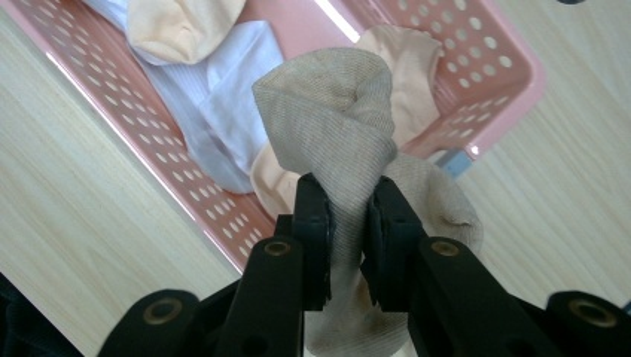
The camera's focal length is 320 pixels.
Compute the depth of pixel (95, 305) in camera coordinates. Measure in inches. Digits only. 10
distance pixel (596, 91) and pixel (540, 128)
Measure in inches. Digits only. 2
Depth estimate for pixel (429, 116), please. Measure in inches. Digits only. 10
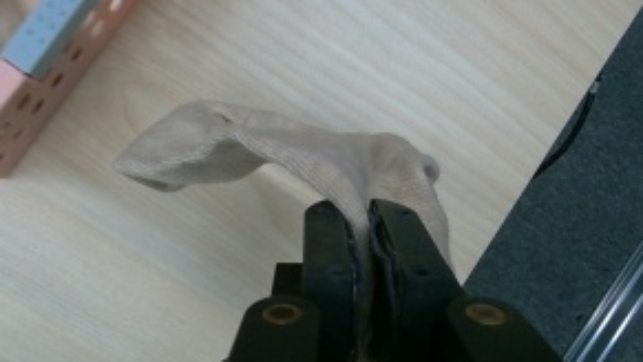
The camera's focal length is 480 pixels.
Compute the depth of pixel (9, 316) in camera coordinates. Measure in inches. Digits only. 9
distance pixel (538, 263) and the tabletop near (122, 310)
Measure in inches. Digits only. 37
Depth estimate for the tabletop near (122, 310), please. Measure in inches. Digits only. 10
